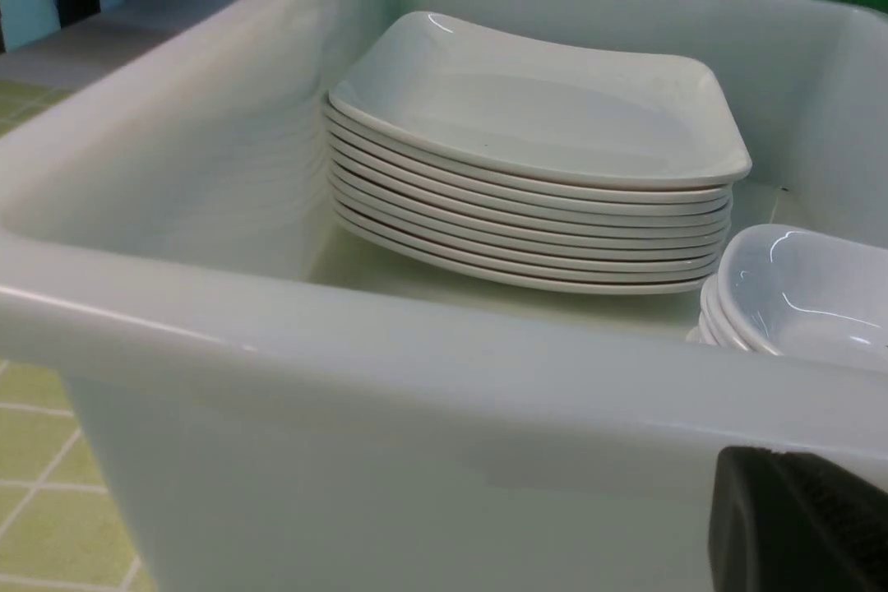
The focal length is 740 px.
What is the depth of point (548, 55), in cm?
56.6
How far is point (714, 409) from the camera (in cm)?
14.0
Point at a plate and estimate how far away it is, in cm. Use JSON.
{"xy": [529, 108], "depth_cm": 48.3}
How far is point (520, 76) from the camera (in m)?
0.533
